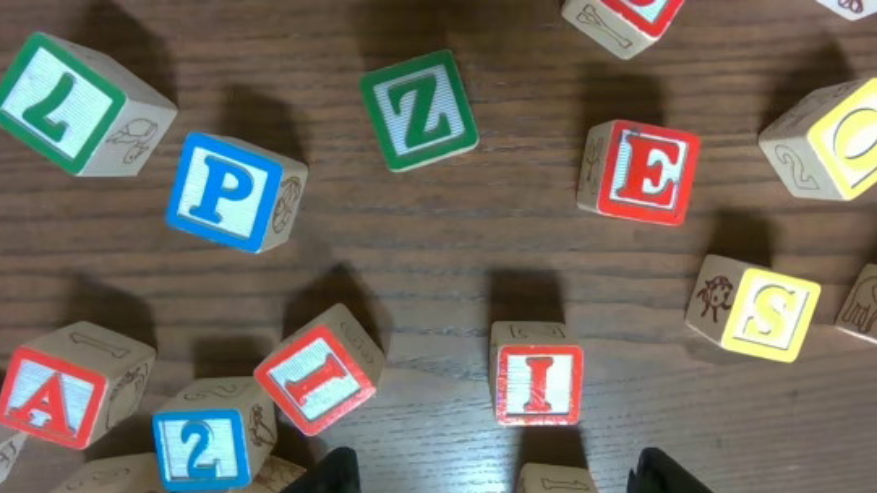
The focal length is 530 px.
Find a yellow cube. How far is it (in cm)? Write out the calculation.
Pixel: (756, 302)
Edges: (738, 353), (763, 269)
Apparent size = sqrt((763 - 738)**2 + (353 - 269)**2) = 88 px
True size ~ 3.1 cm
Depth = focal length * true size / apparent size = 530 * 3.1 / 88 = 18.7 cm
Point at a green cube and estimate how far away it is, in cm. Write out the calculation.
Pixel: (414, 94)
Edges: (403, 61), (435, 160)
Apparent size = sqrt((435 - 403)**2 + (160 - 61)**2) = 104 px
True size ~ 3.0 cm
Depth = focal length * true size / apparent size = 530 * 3.0 / 104 = 15.3 cm
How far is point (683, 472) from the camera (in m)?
0.082
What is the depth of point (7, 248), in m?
0.188
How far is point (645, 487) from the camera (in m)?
0.088
